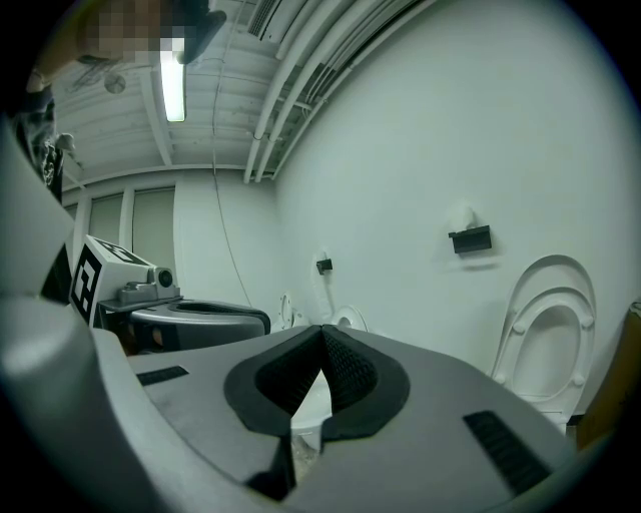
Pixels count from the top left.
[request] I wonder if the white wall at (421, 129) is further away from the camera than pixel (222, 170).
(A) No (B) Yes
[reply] A
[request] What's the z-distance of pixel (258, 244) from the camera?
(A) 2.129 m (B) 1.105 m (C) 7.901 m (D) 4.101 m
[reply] A
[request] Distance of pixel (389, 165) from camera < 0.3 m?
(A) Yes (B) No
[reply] B
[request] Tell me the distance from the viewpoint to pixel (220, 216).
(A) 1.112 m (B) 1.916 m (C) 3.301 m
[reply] B
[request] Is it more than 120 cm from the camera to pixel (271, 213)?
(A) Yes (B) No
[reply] A
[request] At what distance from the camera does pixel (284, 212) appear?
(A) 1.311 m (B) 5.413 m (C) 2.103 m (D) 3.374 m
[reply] C
